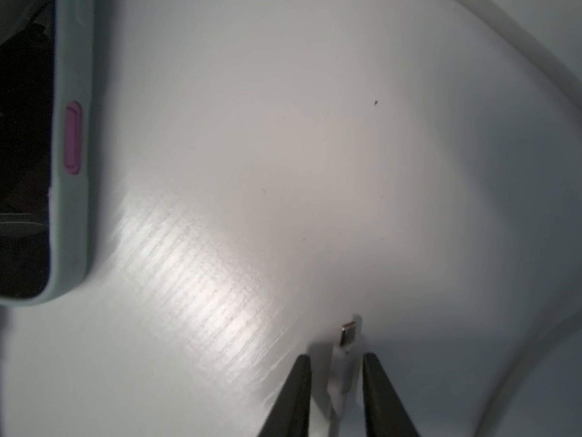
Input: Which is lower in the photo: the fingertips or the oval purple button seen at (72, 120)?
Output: the fingertips
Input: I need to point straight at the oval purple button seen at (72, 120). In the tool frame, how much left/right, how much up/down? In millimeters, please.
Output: left 84; up 77
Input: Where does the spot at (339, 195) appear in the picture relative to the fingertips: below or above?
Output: above
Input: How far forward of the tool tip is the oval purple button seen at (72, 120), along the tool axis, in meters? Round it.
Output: 0.02
